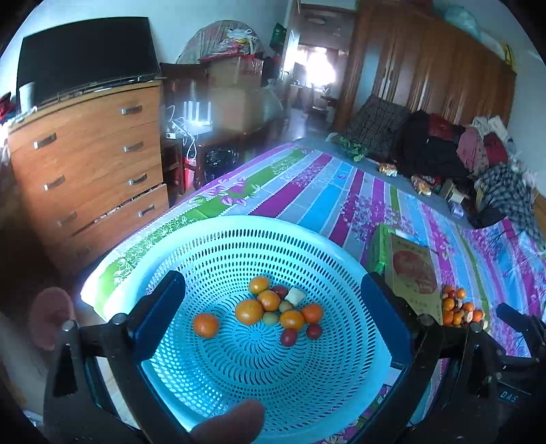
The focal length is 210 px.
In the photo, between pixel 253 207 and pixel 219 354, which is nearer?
pixel 219 354

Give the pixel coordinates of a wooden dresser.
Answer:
(92,164)

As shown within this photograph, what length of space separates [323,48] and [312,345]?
2.604m

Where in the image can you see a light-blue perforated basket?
(239, 225)

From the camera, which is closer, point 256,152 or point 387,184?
point 387,184

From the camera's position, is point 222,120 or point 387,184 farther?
point 222,120

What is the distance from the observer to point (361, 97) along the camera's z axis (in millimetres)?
1703

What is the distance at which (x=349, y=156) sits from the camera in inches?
43.65

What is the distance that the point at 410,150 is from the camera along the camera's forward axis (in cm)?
135.1

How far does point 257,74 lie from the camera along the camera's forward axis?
1450 millimetres

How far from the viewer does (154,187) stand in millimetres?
1044

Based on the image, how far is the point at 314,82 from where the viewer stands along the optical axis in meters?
2.006

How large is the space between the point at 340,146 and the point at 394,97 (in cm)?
120.2

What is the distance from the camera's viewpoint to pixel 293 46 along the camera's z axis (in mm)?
1699

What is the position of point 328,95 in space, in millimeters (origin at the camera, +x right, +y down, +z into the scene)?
(668, -1373, 2011)

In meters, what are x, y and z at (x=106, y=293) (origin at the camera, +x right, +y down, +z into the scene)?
(-0.293, 0.138, 0.272)

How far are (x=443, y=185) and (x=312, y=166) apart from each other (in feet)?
4.237

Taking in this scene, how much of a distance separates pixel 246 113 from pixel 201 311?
1490 mm

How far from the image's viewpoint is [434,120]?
117.8 cm
